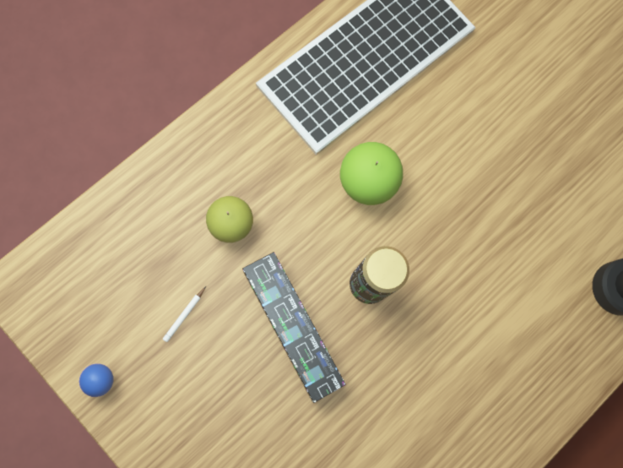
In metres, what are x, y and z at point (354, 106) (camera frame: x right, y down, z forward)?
(0.060, -0.176, 0.870)

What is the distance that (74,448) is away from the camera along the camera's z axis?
1448 mm

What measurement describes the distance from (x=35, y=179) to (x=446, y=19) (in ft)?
3.662

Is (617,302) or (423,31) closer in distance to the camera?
(617,302)

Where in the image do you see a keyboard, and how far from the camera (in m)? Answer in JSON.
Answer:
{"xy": [364, 60], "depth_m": 0.882}

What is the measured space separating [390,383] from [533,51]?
0.519 m

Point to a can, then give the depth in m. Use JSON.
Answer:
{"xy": [379, 274], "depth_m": 0.701}

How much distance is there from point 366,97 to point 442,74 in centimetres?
12.3

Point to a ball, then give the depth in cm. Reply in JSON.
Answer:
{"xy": [96, 380], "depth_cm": 75.1}

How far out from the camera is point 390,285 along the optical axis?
70.0 centimetres

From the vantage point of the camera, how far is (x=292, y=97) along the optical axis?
34.02 inches

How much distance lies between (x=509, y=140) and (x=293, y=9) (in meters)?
1.005

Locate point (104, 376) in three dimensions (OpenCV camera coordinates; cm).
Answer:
(-24.8, 17.0, 75.7)

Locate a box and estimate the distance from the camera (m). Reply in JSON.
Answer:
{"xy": [294, 327], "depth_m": 0.776}

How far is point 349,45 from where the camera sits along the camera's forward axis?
2.905 ft

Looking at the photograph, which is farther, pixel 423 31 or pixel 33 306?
pixel 423 31

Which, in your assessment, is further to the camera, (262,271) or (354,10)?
(354,10)

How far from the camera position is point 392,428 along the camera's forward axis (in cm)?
79.8

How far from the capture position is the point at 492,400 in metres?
0.812

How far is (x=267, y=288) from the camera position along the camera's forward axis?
78.4 cm

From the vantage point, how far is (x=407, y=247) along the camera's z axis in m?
0.848
